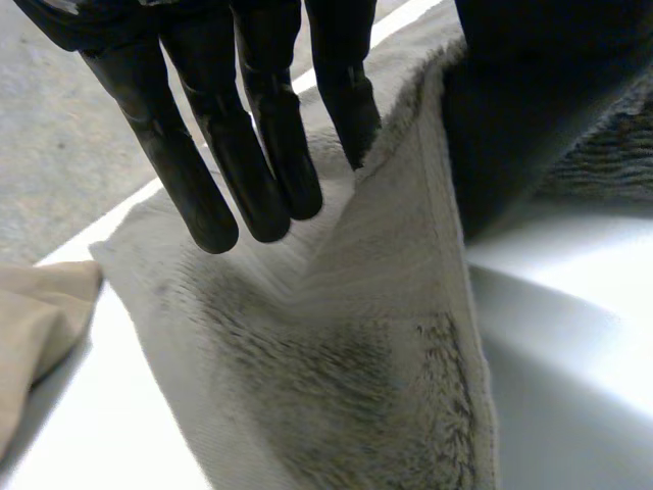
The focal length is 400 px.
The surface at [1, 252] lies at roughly 20 inches from the camera.
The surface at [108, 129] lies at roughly 21 inches from the camera.
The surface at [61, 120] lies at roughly 20 inches from the camera.
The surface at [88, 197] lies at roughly 21 inches from the camera.
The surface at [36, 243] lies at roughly 21 inches from the camera.
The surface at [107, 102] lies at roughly 21 inches from the camera.
